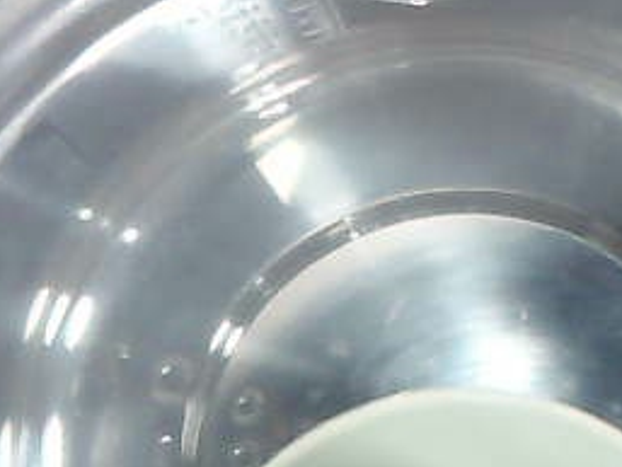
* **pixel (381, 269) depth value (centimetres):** 26.2
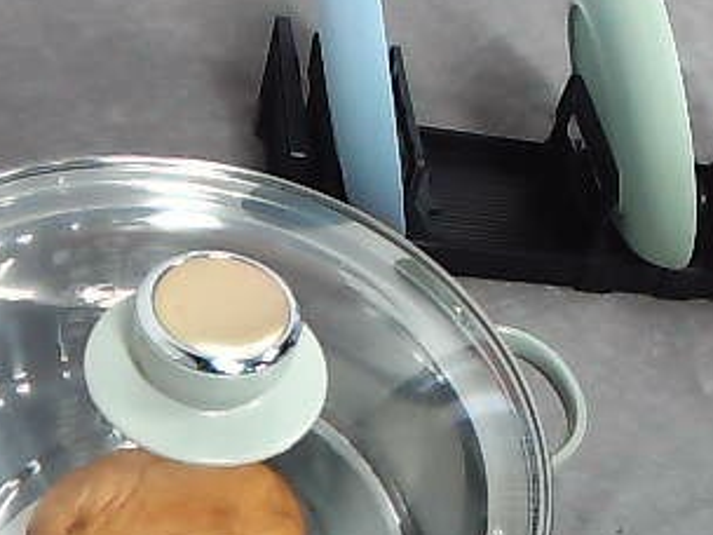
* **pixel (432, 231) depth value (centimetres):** 64.1
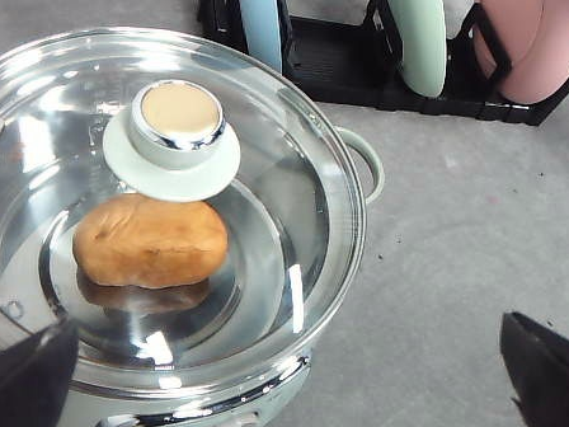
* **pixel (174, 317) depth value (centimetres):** 39.4
